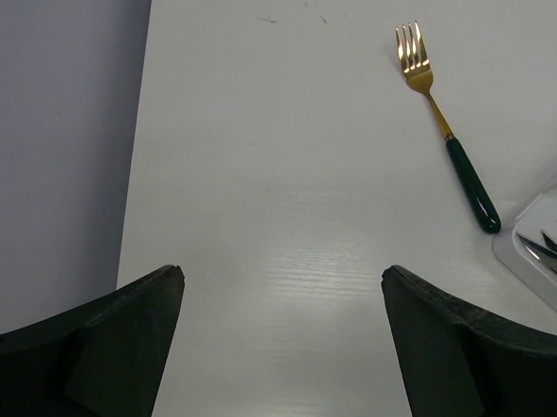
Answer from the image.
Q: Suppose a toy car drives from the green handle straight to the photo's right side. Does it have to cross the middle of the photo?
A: no
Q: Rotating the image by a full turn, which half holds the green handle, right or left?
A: right
